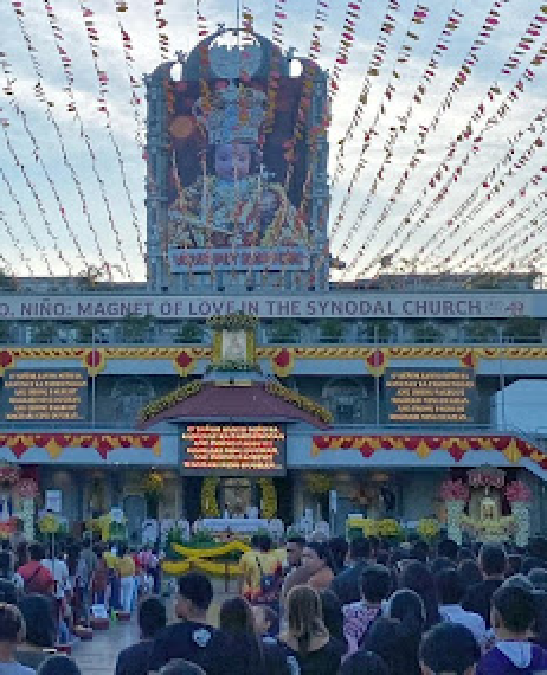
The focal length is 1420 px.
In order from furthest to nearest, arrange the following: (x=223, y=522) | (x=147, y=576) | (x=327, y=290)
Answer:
(x=327, y=290)
(x=223, y=522)
(x=147, y=576)

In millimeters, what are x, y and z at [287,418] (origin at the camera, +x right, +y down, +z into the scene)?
(405, 2319, 41726)

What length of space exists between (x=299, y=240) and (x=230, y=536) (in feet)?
77.0

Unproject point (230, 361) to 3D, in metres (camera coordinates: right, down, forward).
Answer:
(-1.31, 0.71, 43.66)

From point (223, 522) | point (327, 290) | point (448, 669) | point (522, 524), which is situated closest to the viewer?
point (448, 669)

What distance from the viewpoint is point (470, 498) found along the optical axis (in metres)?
43.1

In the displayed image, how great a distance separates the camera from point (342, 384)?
48.2 metres

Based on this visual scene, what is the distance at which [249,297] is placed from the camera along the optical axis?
48.6m

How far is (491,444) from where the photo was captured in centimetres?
4194

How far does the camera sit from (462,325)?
162ft

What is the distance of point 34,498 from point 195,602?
121ft

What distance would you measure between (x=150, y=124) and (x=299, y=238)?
7977mm

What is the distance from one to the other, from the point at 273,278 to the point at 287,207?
272 cm

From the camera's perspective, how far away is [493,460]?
4183cm

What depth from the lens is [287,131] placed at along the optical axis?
53.8 metres

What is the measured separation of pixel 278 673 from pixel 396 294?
4210 cm

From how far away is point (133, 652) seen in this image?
6249 mm

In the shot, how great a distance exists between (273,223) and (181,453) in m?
13.1

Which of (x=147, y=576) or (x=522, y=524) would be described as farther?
(x=522, y=524)

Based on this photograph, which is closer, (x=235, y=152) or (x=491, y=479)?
(x=491, y=479)

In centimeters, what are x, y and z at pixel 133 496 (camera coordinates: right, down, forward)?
(-442, 498, 4533)

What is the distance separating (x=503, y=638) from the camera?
656cm

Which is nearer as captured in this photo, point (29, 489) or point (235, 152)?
point (29, 489)
